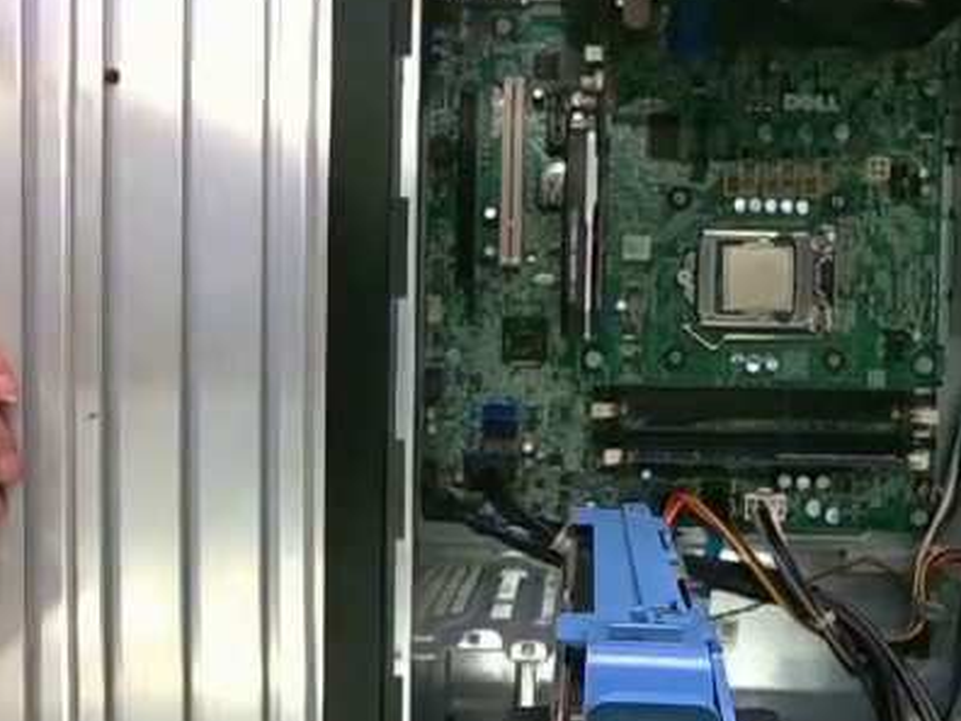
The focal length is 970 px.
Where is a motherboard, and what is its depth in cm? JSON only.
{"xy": [685, 251], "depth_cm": 45.6}
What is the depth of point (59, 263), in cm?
47.6
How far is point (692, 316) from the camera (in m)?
0.456
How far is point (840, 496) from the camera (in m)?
0.457
